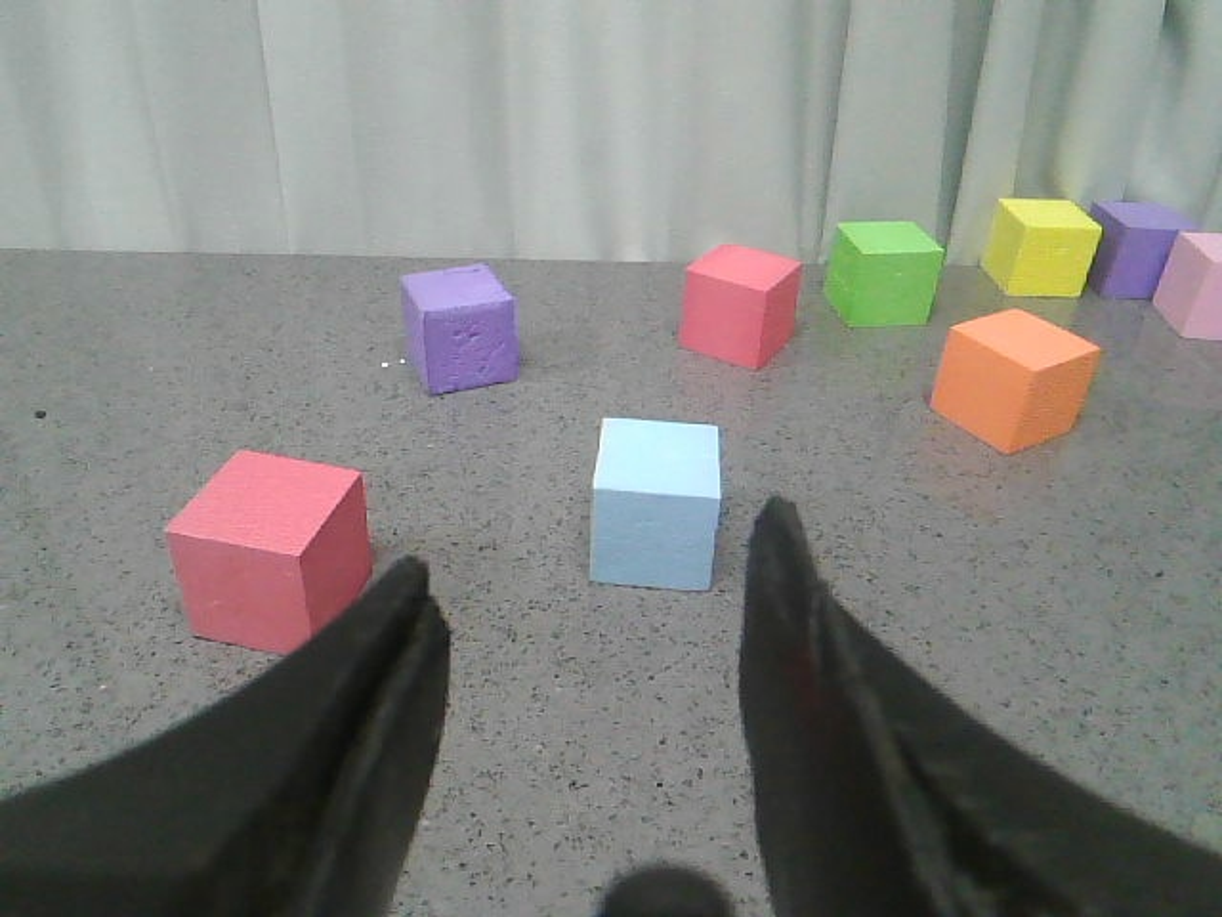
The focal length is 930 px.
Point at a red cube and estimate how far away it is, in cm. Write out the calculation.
Location: (270, 545)
Edge pixels: (167, 534), (368, 571)
Size in the image = √((368 - 167)² + (571 - 534)²) = 204 px
True size ≈ 9.2 cm
Distance = focal length × true size / size in the image = 930 × 9.2 / 204 = 41.9 cm
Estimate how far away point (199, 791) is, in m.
0.068
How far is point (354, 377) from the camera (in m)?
0.616
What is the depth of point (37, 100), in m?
0.714
